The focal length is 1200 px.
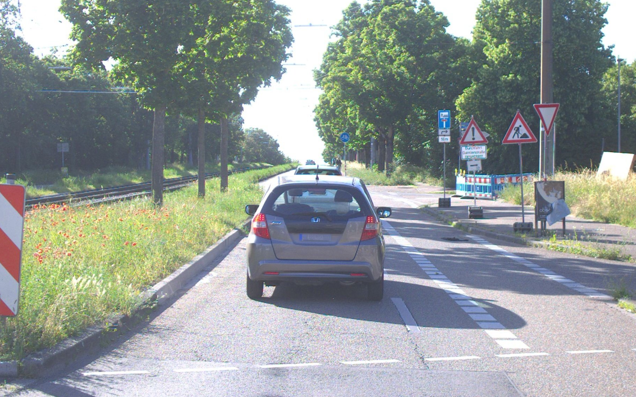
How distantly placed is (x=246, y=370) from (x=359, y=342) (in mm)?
1901

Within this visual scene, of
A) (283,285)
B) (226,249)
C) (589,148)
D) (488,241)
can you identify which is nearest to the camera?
(283,285)

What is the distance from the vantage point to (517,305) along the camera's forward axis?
14.8 meters

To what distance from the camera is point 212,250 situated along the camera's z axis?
66.8 feet

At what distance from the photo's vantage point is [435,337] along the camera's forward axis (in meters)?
11.8

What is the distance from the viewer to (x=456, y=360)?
1034 centimetres

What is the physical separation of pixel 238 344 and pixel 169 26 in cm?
1805

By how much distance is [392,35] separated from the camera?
2993 inches

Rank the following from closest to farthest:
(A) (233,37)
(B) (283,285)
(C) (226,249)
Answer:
1. (B) (283,285)
2. (C) (226,249)
3. (A) (233,37)

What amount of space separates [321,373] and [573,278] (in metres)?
10.2

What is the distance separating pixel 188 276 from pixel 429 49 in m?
56.0

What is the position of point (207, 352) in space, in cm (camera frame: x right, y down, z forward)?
(-97, 134, 1057)

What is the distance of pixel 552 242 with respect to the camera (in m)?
26.0

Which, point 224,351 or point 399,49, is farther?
point 399,49

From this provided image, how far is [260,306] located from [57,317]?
15.6ft

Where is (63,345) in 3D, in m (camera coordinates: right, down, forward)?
(-2.01, 1.16, 9.53)

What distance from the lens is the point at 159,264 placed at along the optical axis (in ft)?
50.1

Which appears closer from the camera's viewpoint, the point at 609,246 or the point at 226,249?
the point at 226,249

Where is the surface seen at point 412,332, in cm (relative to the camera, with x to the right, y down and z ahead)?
(94, 133, 1196)

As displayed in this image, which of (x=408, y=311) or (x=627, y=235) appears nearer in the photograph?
(x=408, y=311)

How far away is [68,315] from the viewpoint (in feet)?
32.8

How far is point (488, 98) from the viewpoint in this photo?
64.9 m

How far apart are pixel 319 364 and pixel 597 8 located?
194 feet
